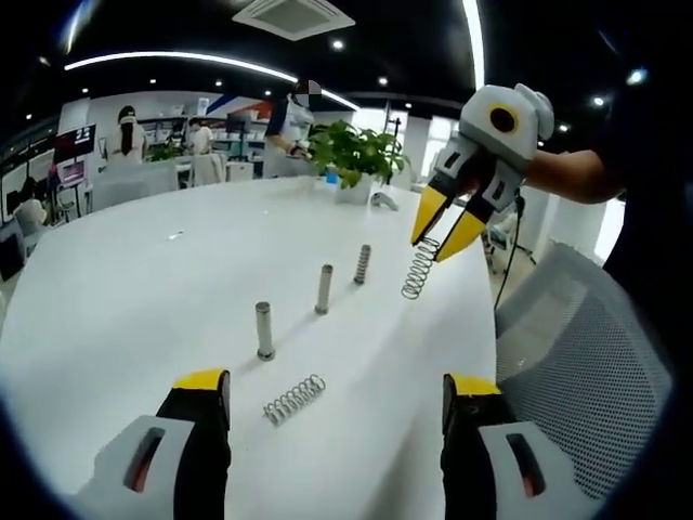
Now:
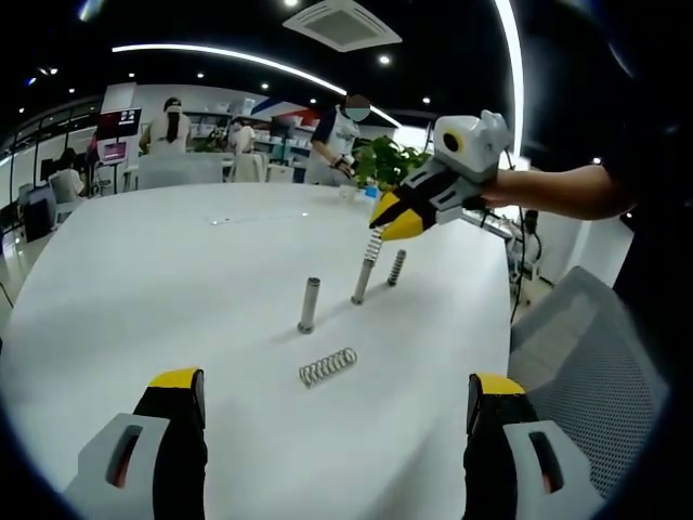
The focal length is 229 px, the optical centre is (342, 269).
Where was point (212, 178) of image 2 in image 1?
[170, 186]
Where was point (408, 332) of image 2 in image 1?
[381, 339]
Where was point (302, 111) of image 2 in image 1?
[258, 104]
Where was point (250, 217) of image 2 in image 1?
[205, 225]
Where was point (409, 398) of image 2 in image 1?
[389, 419]
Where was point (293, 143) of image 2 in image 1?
[251, 138]
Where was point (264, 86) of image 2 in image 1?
[218, 83]
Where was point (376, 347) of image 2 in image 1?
[346, 364]
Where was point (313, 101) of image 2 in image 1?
[268, 93]
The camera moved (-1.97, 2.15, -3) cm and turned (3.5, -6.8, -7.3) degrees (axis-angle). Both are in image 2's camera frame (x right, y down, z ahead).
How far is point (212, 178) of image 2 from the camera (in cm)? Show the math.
Same point in image 1: (170, 186)
Lens distortion: too large to triangulate
Estimated depth ≈ 100.3 cm
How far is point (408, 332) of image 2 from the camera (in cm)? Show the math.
Same point in image 1: (381, 339)
Lens distortion: small
Without the rotation = (381, 339) rotated by (-3.5, 6.8, 7.3) degrees = (400, 363)
Disparity in y = 363 - 332 = 31 px
Pixels from centre = 363 - 269 = 94 px
Depth = (focal length × move down - pixels from centre × move ahead) / disparity = (229 × 2.15 - 94 × (-3)) / 31 = (492.35 - (-282)) / 31 = 774.35 / 31 = 25.0 cm
